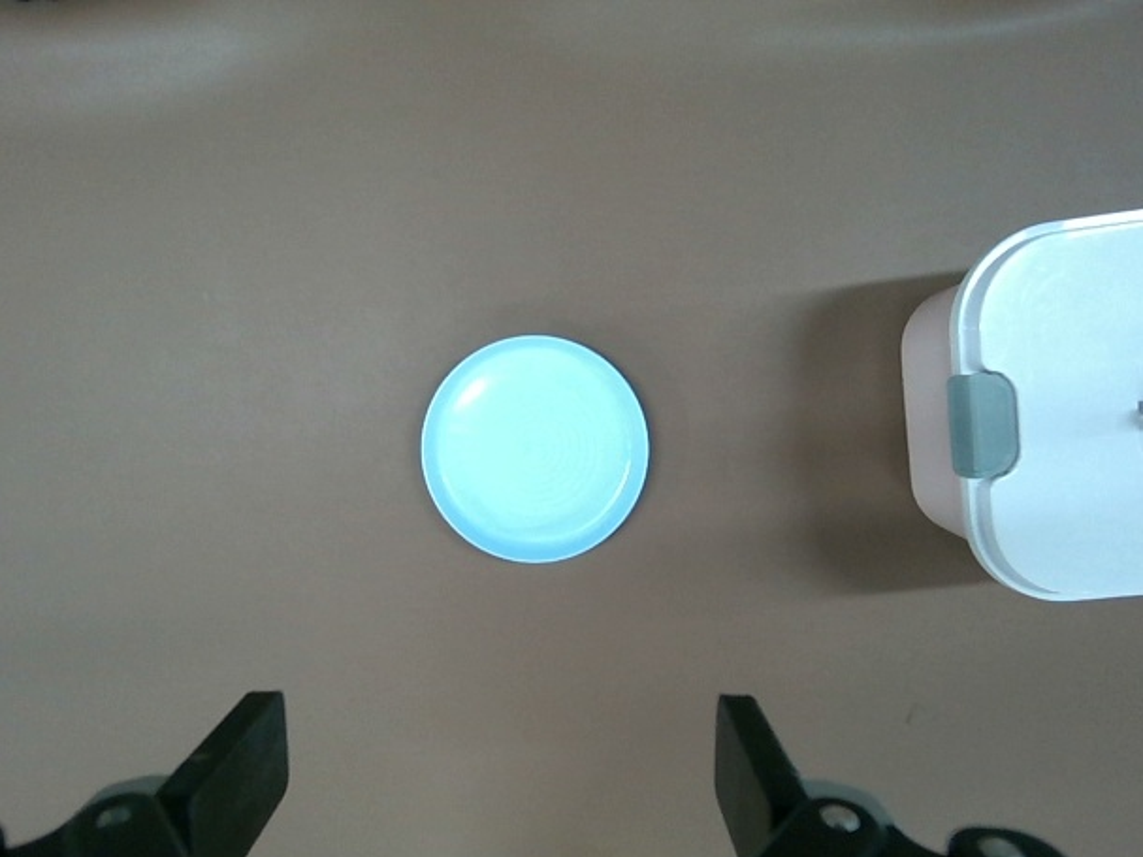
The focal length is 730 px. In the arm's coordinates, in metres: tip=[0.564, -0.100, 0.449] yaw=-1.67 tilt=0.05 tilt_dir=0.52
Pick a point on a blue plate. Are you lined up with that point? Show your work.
Blue plate: pixel (533, 424)
Spot straight below the gripper: (550, 508)
Offset right in the picture ~ -0.012 m
Offset up in the picture ~ 0.070 m
Picture right, in the arm's axes = (cos(yaw), sin(yaw)) = (cos(-1.67), sin(-1.67)) = (-0.099, -0.995)
Picture up, in the arm's axes = (-sin(yaw), cos(yaw)) = (0.995, -0.099)
Move = offset right * picture right + offset up * picture up = -0.012 * (-0.099, -0.995) + 0.070 * (0.995, -0.099) = (0.071, 0.005) m
Target = tip + move = (0.564, -0.100) + (0.071, 0.005) = (0.635, -0.095) m
Length of the move = sqrt(0.071**2 + 0.005**2) = 0.071 m
Lined up (within 0.02 m)? 0.071 >= 0.02, so no
